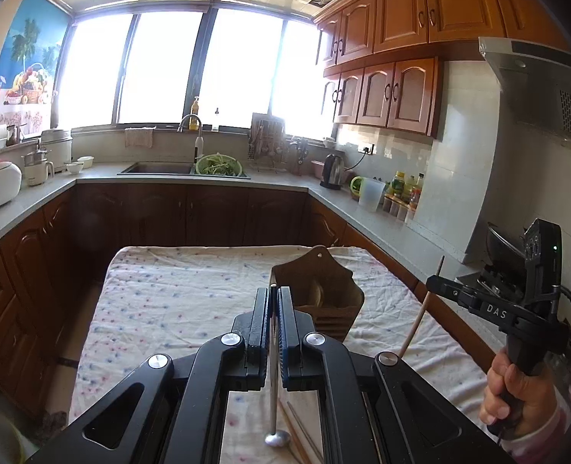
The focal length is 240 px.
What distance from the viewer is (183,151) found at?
61.94 inches

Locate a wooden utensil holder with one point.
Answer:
(322, 297)

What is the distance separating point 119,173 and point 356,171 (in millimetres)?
1707

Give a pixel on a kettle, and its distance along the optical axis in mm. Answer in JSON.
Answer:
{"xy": [332, 166], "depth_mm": 1487}

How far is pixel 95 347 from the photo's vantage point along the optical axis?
26.8cm

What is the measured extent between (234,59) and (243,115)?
53.7cm

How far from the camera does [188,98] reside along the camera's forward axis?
5.165ft

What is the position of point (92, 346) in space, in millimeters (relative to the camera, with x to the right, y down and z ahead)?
(-327, 198, 268)

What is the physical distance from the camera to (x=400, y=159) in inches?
54.43

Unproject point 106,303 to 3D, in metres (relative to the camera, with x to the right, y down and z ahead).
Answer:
(-0.363, 0.148, 0.367)

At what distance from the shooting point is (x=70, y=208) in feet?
2.96

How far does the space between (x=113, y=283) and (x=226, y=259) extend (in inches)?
11.89

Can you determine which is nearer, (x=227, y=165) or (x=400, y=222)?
(x=400, y=222)

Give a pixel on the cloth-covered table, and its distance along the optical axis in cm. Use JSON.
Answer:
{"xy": [175, 293], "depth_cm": 46.1}

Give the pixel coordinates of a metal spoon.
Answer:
[273,396]

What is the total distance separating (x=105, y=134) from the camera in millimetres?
1311

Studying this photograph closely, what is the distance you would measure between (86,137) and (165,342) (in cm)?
188.5

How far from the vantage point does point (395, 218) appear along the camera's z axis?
1161mm

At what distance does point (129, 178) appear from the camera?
106.0cm

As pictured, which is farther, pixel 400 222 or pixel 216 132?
pixel 216 132

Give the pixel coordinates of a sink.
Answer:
(156, 168)

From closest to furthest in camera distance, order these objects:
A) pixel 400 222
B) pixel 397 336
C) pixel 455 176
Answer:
pixel 397 336 < pixel 455 176 < pixel 400 222
